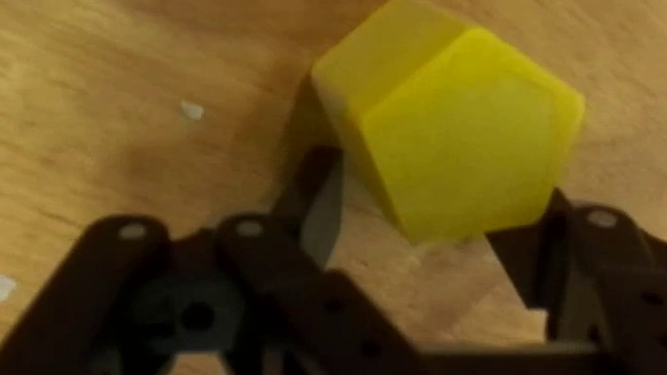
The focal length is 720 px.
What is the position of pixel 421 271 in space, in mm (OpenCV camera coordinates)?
(22, 22, 189)

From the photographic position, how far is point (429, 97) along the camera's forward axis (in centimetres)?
12.4

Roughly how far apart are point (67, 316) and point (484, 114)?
7.5 cm

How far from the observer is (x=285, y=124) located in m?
0.167

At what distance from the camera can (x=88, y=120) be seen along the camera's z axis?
157mm

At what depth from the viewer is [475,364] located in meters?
0.098

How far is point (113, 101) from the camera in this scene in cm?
15.6

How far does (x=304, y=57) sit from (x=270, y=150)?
0.93 inches

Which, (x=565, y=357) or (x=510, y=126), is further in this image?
(x=510, y=126)

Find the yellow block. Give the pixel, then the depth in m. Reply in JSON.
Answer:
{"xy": [465, 138], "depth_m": 0.128}

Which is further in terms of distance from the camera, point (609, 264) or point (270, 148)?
point (270, 148)

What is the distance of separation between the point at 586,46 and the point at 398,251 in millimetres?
69

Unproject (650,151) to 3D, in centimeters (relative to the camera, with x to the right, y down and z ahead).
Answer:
(8.3, -1.0, 19.4)

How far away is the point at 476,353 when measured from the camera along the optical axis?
101 millimetres

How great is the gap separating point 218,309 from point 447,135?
4.9 centimetres

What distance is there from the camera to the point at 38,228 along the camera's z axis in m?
0.164

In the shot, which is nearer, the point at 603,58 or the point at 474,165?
the point at 474,165

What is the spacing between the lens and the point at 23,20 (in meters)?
0.147
